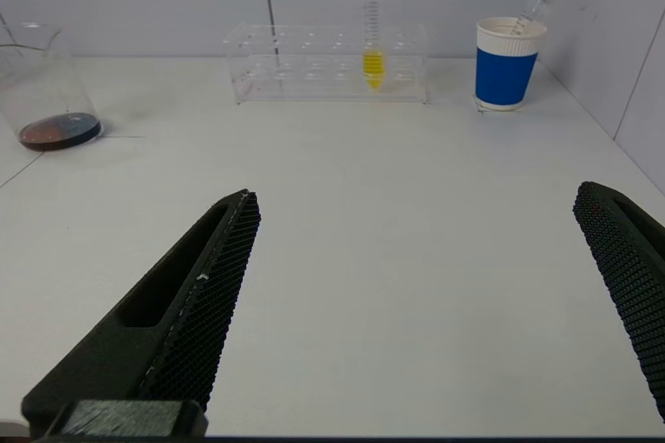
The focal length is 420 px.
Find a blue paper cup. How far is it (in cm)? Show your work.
Pixel: (508, 51)
Edges: (508, 110), (512, 17)
Size in pixels = √((512 - 508)² + (110 - 17)²) = 93 px
True size ≈ 10.9 cm
Distance from the camera = focal length · true size / size in pixels = 420 · 10.9 / 93 = 49.2 cm
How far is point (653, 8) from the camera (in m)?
0.384
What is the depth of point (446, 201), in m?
0.361
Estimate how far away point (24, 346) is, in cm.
24.6
